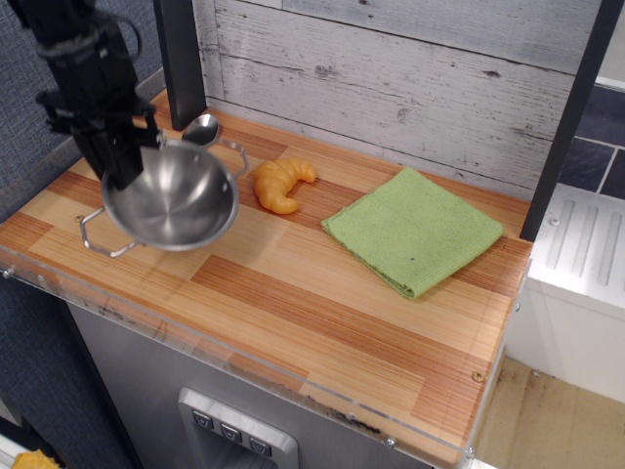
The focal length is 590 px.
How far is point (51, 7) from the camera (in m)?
0.35
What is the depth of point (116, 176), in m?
0.43
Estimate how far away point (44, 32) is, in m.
0.36
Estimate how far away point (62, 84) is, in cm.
39.0
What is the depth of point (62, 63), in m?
0.38
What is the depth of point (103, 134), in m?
0.40
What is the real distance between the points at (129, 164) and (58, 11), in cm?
11.5
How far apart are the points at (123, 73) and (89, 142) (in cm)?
5.4
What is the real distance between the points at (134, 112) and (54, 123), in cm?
8.7
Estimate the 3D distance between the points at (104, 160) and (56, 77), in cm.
6.9
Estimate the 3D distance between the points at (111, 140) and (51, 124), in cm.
6.6
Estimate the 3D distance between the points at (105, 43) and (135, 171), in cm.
9.4
